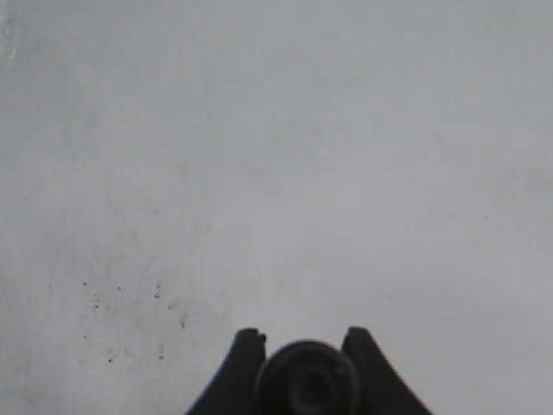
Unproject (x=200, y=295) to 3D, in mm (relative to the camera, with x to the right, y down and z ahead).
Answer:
(-33, 39, 246)

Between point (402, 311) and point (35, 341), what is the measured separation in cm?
16.3

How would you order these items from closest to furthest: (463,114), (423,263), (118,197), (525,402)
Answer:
(525,402) → (423,263) → (463,114) → (118,197)

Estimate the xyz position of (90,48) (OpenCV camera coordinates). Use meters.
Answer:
(-0.108, -0.092, 0.337)

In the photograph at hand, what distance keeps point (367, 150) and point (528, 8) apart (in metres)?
0.10

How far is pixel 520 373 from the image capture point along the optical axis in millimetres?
198

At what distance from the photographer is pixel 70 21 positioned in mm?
352

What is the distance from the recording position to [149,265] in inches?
10.23

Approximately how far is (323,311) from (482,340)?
6.2cm

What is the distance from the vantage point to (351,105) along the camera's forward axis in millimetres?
270

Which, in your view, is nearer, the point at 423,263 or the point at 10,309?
the point at 423,263

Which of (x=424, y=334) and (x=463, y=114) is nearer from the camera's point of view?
(x=424, y=334)

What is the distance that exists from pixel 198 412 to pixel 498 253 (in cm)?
17.0

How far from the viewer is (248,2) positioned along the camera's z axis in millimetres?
319

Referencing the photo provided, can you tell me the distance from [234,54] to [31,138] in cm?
12.1

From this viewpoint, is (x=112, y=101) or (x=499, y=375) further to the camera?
(x=112, y=101)

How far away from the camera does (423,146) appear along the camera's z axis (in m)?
0.25

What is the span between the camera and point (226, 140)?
28.1 centimetres

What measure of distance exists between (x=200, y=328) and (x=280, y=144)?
0.309 ft

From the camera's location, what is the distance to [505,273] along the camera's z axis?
215 mm

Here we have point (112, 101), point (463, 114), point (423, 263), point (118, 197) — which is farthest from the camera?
point (112, 101)

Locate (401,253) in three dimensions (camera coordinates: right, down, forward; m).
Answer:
(0.052, 0.019, 0.230)

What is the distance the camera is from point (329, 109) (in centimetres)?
27.2
